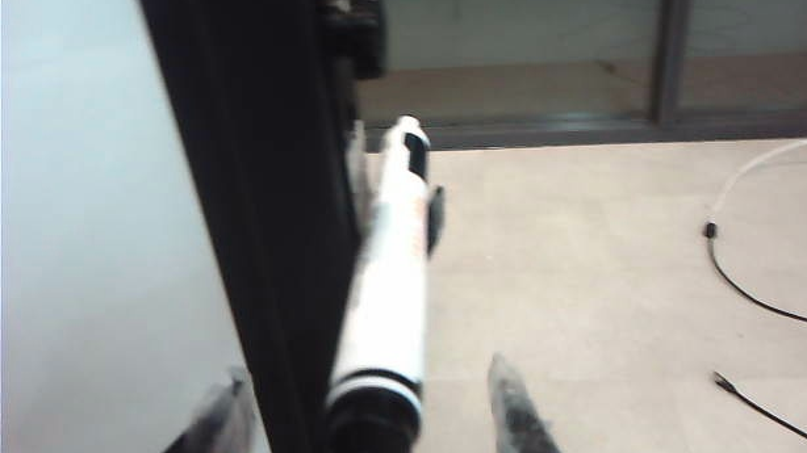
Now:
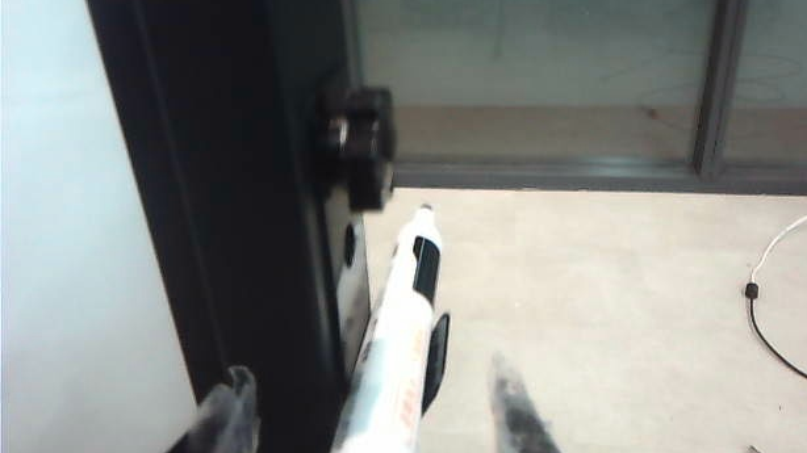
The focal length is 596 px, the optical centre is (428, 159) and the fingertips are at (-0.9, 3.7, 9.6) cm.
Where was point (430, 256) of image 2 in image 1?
[420, 150]
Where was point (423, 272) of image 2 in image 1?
[416, 160]
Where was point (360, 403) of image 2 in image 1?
[373, 246]
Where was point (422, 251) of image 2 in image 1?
[412, 143]
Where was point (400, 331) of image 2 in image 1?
[401, 198]
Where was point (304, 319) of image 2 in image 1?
[321, 172]
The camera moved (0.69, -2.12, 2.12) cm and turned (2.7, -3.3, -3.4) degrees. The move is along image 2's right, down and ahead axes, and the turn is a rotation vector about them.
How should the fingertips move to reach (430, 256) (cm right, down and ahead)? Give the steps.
Match in image 1: (420, 150)
Lens distortion: small
Without the rotation = (420, 150) rotated by (-2.7, 3.3, 3.4) degrees = (454, 179)
Shift in y = 179 − 256 = -77 px
Pixels from centre = 179 − 159 = 20 px
Depth = (focal length × move down − pixels from centre × move ahead) / shift = (596 × (-2.12) − 20 × 2.12) / (-77) = (-1263.52 − 42.4) / (-77) = -1305.92 / (-77) = 17.0 cm
Right of the camera = (x − centre x) × depth / focal length = (430 − 428) × 17.0 / 596 = 0.1 cm
Down from the camera = (y − centre y) × depth / focal length = (256 − 159) × 17.0 / 596 = 2.8 cm
Offset = (right, down, depth) − fingertips = (0.1, 2.8, 17.0) − (-0.9, 3.7, 9.6) = (1.0, -0.9, 7.4) cm
Would the fingertips close on that exact spot? no
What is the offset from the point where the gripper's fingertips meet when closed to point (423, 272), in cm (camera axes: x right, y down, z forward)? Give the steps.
Match in image 1: (416, 160)
Lens distortion: small
Without the rotation = (416, 160) rotated by (-2.7, 3.3, 3.4) degrees = (449, 188)
Shift in y = 188 − 272 = -84 px
Pixels from centre = 188 − 159 = 29 px
Depth = (focal length × move down − pixels from centre × move ahead) / shift = (596 × (-2.12) − 29 × 2.12) / (-84) = (-1263.52 − 61.48) / (-84) = -1325 / (-84) = 15.8 cm
Right of the camera = (x − centre x) × depth / focal length = (423 − 428) × 15.8 / 596 = -0.1 cm
Down from the camera = (y − centre y) × depth / focal length = (272 − 159) × 15.8 / 596 = 3.0 cm
Offset = (right, down, depth) − fingertips = (-0.1, 3.0, 15.8) − (-0.9, 3.7, 9.6) = (0.8, -0.7, 6.2) cm
Would the fingertips close on that exact spot? no
